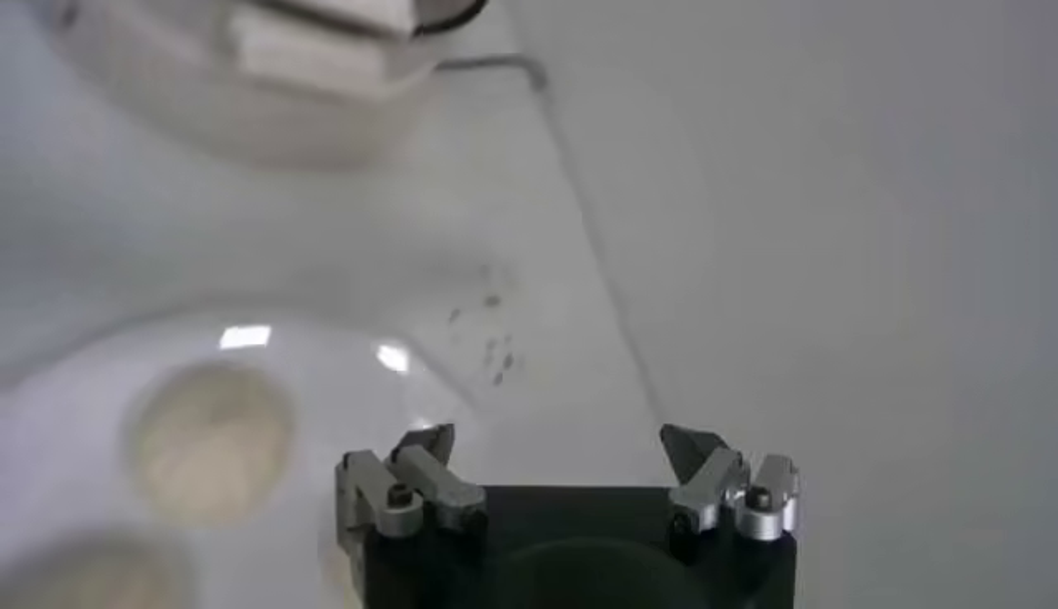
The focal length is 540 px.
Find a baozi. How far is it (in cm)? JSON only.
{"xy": [210, 437], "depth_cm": 31.0}
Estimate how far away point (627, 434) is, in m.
0.471
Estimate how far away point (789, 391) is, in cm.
43.0
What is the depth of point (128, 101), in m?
0.345
